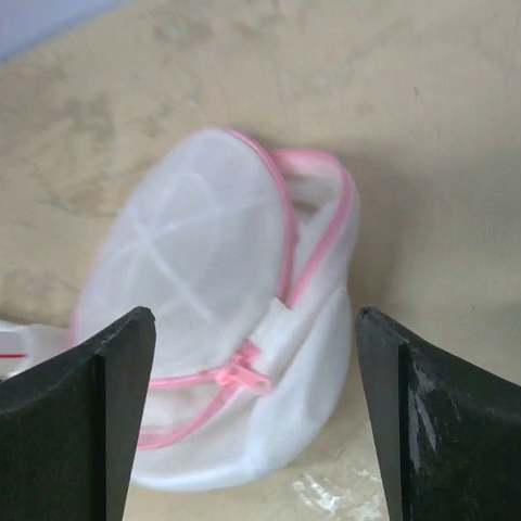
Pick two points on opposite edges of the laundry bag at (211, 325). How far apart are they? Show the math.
True size ≈ 18.6 cm
Endpoints: (202, 488), (223, 130)
Size in pixels = √((223 − 202)² + (488 − 130)²) = 359 px
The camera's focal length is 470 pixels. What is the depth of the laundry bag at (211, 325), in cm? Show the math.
Distance = focal length × true size ÷ size in pixels = 470 × 18.6 ÷ 359 = 24.4 cm
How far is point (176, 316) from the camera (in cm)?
23.4
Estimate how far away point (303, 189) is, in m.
0.235
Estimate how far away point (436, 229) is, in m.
0.226
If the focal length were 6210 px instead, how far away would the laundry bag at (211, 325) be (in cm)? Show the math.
Distance = focal length × true size ÷ size in pixels = 6210 × 18.6 ÷ 359 = 321.7 cm
